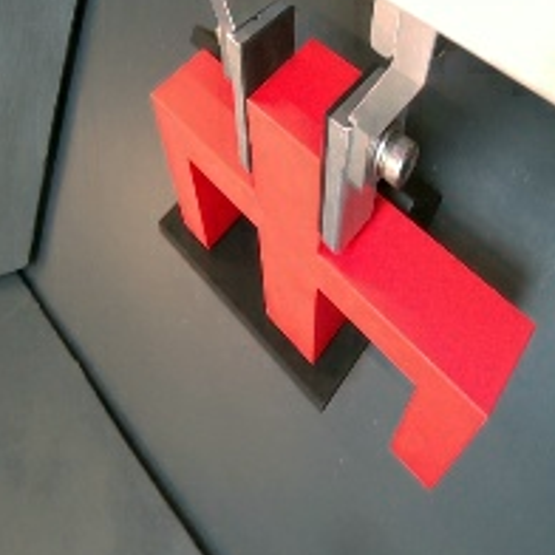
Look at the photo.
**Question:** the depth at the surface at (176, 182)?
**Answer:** 21.7 cm

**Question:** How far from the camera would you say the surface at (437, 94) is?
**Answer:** 19.8 cm

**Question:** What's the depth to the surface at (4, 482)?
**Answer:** 32.7 cm

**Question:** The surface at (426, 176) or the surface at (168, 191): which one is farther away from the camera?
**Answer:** the surface at (168, 191)

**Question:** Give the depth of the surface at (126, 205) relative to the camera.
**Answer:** 31.6 cm

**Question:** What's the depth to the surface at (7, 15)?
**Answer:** 30.5 cm

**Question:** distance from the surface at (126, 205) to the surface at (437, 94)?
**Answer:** 21.7 cm

